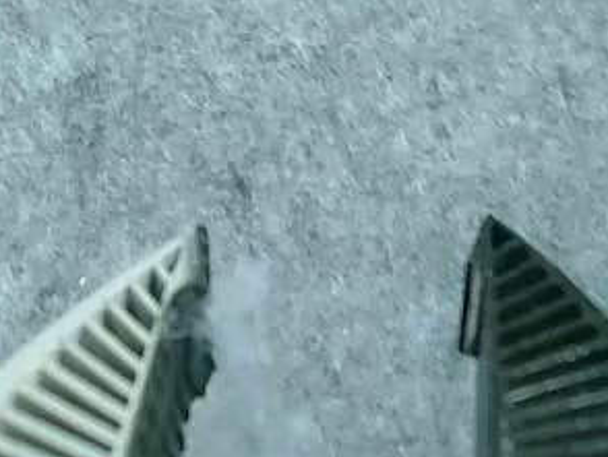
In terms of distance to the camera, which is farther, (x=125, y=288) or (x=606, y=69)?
(x=606, y=69)

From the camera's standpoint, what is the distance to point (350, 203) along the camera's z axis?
23.9cm

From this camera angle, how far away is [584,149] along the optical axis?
0.771 ft

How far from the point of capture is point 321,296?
24.3 centimetres

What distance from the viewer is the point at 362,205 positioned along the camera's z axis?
239 mm

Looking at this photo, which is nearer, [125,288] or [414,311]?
[125,288]

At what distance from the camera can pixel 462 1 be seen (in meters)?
0.23

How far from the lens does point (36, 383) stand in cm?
10.3

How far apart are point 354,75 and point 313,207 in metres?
0.04

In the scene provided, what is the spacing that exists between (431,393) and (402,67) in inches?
3.26

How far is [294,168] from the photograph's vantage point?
0.783ft

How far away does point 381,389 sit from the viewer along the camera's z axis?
0.24m

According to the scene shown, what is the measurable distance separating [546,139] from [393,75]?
0.135 feet

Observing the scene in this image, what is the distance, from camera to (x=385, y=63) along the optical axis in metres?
0.23

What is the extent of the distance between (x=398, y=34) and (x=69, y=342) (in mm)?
149

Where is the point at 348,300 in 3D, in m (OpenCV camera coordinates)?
(0.011, 0.018, 0.243)

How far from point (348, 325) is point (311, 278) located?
0.01 meters

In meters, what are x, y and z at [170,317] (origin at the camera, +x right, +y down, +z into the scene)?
(-0.016, 0.011, 0.117)

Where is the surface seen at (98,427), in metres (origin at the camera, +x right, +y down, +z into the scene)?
(-0.021, 0.020, 0.100)

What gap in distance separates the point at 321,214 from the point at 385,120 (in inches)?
1.13
